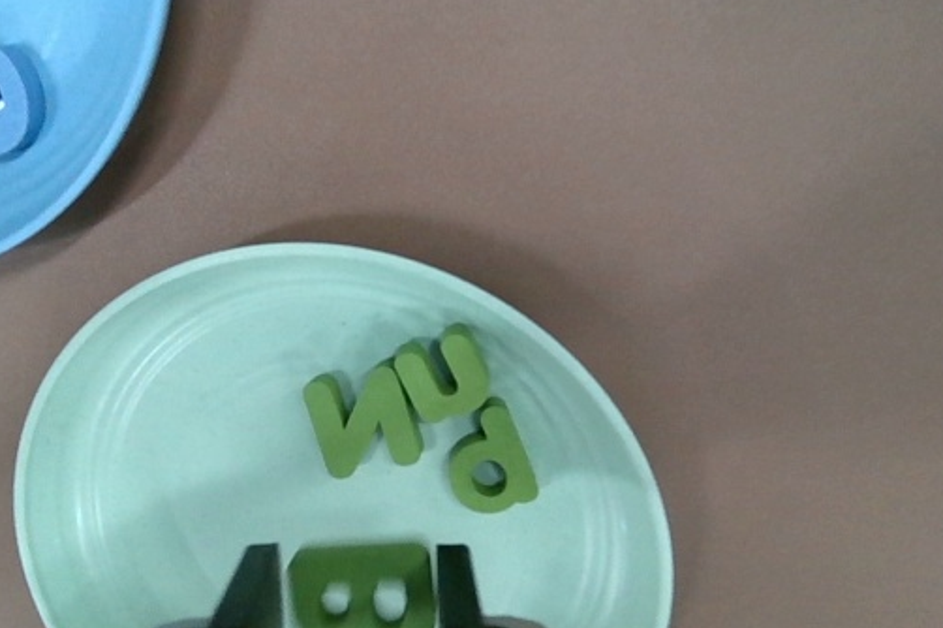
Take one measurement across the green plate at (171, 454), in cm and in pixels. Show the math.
True size ≈ 18.1 cm
Opposite edges: (18, 460), (640, 450)
Size in the image = √((640 − 18)² + (460 − 450)²) = 622 px
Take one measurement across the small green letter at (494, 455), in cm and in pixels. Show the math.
True size ≈ 2.3 cm
Opposite edges: (450, 473), (522, 445)
Size in the image = √((522 − 450)² + (473 − 445)²) = 77 px
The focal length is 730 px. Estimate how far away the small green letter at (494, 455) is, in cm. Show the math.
Distance = focal length × true size ÷ size in the image = 730 × 2.3 ÷ 77 = 21.8 cm
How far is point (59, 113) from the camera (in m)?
0.210
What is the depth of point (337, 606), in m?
0.146
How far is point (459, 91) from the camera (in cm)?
19.8
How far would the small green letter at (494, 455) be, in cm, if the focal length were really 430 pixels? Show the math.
Distance = focal length × true size ÷ size in the image = 430 × 2.3 ÷ 77 = 12.8 cm
